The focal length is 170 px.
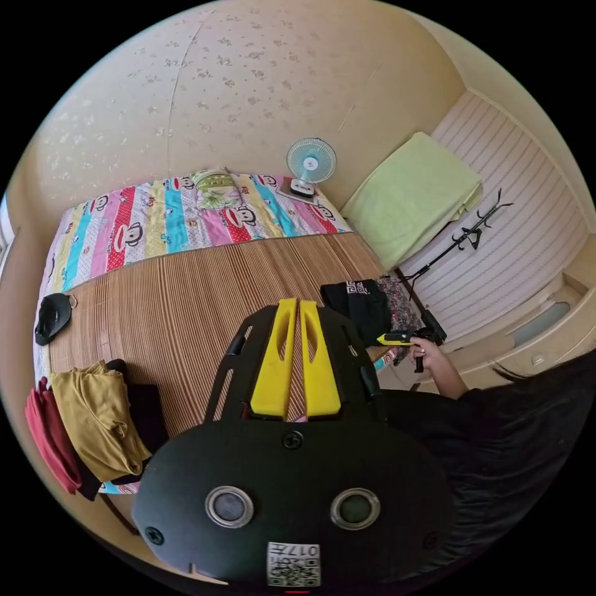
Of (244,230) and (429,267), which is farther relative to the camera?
(429,267)

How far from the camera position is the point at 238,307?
82.2 centimetres

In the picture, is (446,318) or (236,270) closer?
(236,270)

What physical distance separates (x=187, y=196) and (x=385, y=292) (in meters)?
1.66

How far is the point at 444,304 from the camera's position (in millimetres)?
2162

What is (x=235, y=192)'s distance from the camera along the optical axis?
1154 mm

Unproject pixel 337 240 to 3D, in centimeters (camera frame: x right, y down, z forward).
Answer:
(29.4, -52.0, 136.0)

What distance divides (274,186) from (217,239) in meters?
0.89

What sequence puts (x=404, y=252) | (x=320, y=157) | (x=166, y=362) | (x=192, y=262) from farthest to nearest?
(x=404, y=252) > (x=320, y=157) > (x=192, y=262) > (x=166, y=362)

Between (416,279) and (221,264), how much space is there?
2.79m

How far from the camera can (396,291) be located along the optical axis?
1.29 m

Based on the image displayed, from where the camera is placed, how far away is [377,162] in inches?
71.22

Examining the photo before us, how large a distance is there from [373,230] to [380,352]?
6.749ft

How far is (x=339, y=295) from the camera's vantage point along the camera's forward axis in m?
1.05

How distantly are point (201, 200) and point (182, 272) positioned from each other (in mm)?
634

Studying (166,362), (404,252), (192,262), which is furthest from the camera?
(404,252)

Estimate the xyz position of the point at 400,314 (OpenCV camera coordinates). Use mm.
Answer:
(733, 77, 1177)

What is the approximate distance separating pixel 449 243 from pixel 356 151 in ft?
5.78

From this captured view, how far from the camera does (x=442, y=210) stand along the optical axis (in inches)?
60.30

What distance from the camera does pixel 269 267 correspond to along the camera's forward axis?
99.6 cm

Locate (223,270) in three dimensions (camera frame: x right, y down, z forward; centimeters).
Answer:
(-42.3, -18.1, 87.5)

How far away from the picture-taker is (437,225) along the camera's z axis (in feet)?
5.64
